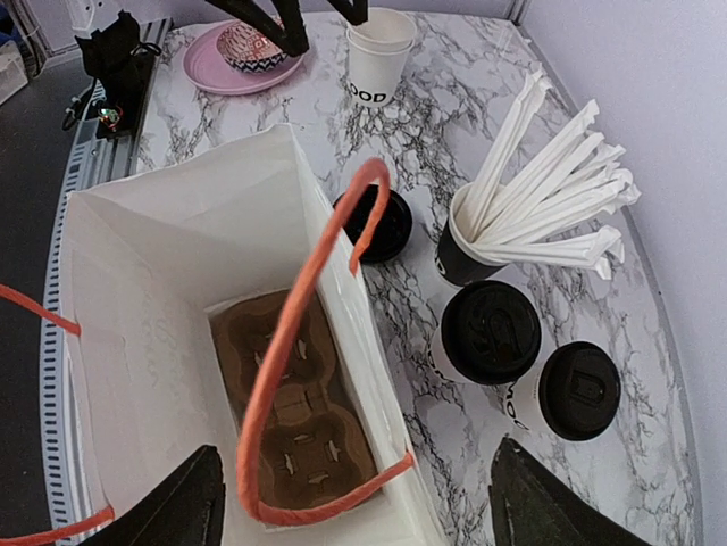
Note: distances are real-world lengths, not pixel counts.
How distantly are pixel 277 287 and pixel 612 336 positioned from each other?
0.423 metres

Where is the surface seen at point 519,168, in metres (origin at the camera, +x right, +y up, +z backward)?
(0.237, 0.145, -0.516)

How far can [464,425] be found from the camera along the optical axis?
1.249 ft

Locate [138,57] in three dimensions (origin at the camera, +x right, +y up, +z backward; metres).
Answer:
(-0.378, 0.372, -0.545)

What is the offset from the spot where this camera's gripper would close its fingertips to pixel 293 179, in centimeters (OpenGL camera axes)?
(-3.5, 10.2, -11.7)

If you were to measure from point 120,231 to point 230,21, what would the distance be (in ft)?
1.975

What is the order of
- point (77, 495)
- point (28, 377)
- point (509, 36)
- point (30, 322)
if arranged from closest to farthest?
point (77, 495), point (28, 377), point (30, 322), point (509, 36)

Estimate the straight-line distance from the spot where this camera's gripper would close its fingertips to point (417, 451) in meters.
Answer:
0.311

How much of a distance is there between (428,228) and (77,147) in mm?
530

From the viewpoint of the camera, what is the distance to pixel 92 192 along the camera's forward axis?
0.153m

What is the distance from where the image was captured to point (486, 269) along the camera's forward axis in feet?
1.193

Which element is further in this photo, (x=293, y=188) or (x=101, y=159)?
(x=101, y=159)

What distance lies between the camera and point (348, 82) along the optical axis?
552mm

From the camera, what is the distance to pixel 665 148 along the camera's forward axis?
1.411 feet

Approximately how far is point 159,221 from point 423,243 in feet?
1.062

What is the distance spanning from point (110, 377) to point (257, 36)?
22.73 inches

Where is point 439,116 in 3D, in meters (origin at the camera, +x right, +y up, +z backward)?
(0.125, 0.226, -0.539)

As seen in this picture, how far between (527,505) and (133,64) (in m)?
0.658

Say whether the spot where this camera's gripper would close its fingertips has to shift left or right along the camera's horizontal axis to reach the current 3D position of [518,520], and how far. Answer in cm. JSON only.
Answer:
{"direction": "right", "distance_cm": 3.8}

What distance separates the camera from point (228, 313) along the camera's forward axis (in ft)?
1.180

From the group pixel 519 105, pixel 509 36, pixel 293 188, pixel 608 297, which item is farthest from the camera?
pixel 509 36

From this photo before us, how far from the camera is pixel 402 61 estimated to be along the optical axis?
1.497 ft

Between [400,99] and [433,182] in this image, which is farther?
[400,99]

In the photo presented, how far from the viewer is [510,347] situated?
0.293 meters

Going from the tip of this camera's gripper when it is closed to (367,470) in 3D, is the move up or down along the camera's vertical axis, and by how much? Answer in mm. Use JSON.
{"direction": "down", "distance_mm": 130}

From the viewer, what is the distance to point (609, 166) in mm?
250

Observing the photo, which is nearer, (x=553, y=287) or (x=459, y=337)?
(x=459, y=337)
